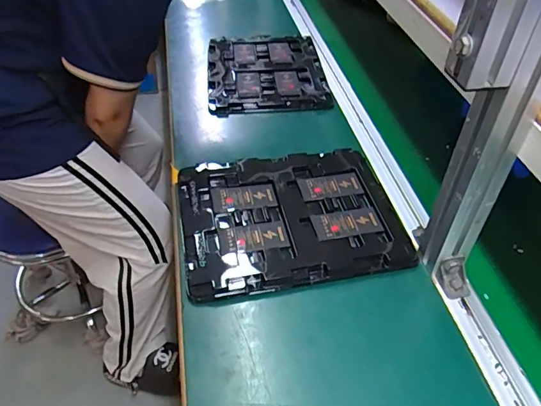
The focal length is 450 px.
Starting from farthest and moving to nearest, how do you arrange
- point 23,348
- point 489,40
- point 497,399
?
1. point 23,348
2. point 497,399
3. point 489,40

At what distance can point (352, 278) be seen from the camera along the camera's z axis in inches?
21.33

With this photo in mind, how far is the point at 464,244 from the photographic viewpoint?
1.703 feet

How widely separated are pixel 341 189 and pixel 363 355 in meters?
0.24

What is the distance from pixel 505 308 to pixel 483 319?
1.26 inches

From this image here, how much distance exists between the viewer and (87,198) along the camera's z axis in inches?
32.91

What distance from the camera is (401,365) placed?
18.65 inches

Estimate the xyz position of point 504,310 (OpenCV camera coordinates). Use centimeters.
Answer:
(26.8, 12.3, 52.0)

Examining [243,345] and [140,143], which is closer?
[243,345]

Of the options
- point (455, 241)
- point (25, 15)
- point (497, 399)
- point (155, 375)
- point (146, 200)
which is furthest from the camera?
point (155, 375)

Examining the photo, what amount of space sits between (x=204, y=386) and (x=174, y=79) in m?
0.59

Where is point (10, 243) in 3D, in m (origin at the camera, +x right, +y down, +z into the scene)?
(-0.622, 0.096, 1.088)

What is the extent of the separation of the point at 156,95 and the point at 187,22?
117.9cm

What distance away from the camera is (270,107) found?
804mm

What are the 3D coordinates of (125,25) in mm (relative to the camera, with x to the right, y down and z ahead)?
(-276, -337, 862)

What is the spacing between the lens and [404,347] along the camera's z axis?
48.7 centimetres

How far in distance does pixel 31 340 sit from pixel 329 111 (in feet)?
3.41

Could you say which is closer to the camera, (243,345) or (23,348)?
(243,345)

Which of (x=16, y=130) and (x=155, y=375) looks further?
(x=155, y=375)

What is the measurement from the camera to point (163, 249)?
0.95 meters

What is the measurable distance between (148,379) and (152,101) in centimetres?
134.5

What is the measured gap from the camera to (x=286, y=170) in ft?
2.16

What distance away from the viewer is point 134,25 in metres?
0.87
